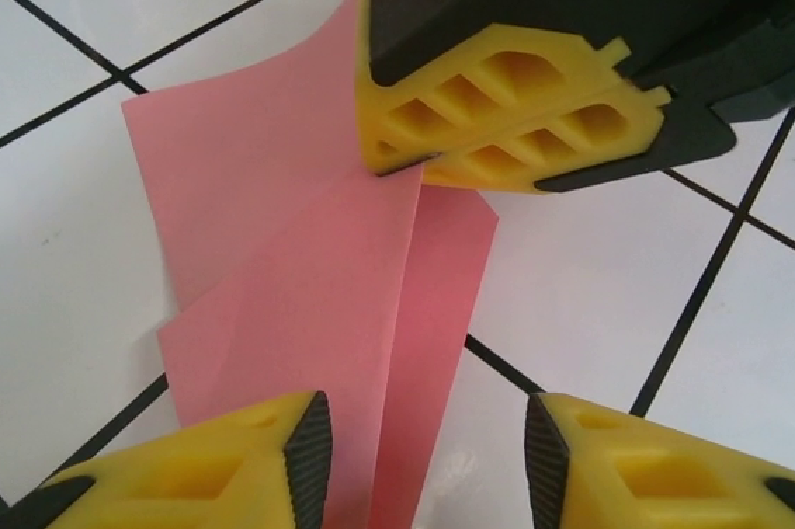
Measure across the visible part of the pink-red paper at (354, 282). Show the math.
Actual span: about 10.3 cm
Edges: (167, 371), (494, 217)
Span in the image = sqrt((494 - 167)^2 + (371 - 217)^2) = 361 px
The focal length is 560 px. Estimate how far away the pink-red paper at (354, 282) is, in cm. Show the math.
Depth = focal length * actual span / span in the image = 560 * 10.3 / 361 = 16.0 cm
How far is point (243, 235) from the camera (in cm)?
16.5
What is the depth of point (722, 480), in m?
0.06
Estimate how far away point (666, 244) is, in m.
0.18
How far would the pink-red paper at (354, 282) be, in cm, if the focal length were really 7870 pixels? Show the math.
Depth = focal length * actual span / span in the image = 7870 * 10.3 / 361 = 224.5 cm
